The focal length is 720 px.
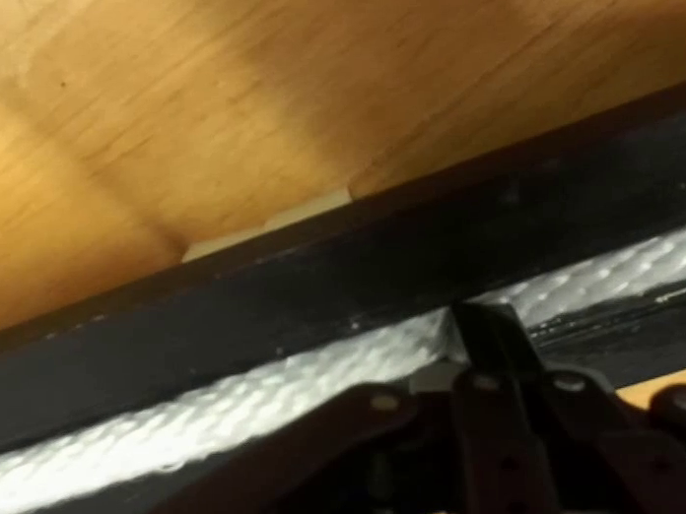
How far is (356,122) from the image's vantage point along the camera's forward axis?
0.661 feet

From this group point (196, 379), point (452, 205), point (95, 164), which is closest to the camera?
point (452, 205)

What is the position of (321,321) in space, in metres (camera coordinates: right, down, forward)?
(-0.005, 0.015, 0.168)

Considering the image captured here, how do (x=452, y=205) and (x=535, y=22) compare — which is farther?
(x=535, y=22)

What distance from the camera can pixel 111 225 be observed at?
21.6cm

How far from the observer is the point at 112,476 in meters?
0.190

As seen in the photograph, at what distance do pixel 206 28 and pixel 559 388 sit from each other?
0.125 metres

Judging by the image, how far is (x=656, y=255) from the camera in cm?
16.1

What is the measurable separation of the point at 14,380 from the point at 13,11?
0.091 meters

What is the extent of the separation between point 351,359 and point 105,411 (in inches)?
2.46

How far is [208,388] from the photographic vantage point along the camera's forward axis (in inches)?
6.95

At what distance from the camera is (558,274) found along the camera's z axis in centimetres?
16.3

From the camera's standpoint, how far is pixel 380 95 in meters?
0.198

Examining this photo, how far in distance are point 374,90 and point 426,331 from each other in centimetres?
6.9

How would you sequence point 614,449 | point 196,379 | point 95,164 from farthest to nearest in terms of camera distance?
point 95,164 → point 196,379 → point 614,449

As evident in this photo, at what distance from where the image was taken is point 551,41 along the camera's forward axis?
19.1cm

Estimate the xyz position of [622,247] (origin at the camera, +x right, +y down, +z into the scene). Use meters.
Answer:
(0.062, -0.002, 0.160)

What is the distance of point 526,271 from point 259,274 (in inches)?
2.36

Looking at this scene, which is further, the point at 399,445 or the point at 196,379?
the point at 196,379

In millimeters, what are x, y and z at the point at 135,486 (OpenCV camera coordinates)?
(-55, 61, 192)

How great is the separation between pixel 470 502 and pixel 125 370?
10.9cm

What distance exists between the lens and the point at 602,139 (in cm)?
14.9

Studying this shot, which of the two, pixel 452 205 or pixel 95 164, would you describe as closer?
pixel 452 205
